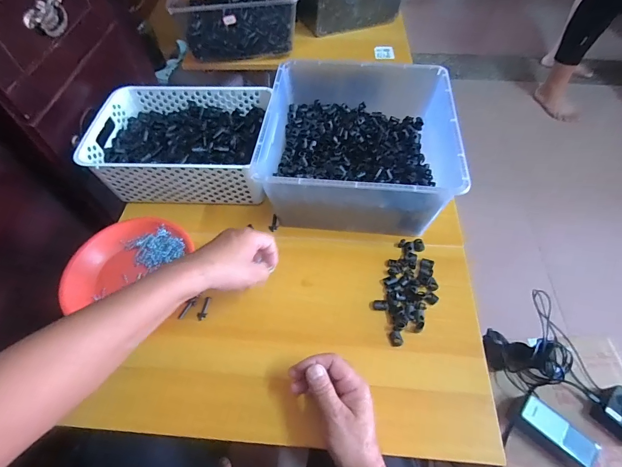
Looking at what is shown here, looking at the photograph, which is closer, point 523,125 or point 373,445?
point 373,445

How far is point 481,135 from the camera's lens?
201.8 cm

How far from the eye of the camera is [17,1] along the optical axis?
0.45 meters

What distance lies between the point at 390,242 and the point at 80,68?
588 mm

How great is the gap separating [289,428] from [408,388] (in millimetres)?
161

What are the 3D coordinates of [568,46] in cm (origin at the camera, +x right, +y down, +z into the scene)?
(112.4, -81.4, 147.5)

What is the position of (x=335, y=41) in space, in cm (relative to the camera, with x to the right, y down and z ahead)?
(6.9, -54.9, 96.5)

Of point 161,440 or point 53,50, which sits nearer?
point 161,440

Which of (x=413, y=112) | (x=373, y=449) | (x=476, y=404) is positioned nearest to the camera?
(x=373, y=449)

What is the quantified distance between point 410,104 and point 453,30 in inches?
81.39

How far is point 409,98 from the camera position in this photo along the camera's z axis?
649 millimetres

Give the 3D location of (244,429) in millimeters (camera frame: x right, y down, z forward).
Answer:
(-85, 249, 430)

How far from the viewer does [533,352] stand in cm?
64.3

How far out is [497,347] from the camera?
68.6 cm

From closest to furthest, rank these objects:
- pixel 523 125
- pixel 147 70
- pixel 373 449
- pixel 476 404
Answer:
pixel 373 449 < pixel 476 404 < pixel 147 70 < pixel 523 125

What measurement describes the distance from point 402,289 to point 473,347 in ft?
0.39

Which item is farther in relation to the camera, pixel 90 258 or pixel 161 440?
pixel 90 258

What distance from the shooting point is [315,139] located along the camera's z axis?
0.65 m

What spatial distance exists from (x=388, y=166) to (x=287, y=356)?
15.05 inches

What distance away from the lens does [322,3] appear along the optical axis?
34.59 inches

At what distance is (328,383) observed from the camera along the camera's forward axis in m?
0.38

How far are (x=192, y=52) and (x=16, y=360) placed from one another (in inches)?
32.30

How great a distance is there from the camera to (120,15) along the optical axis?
2.204 ft
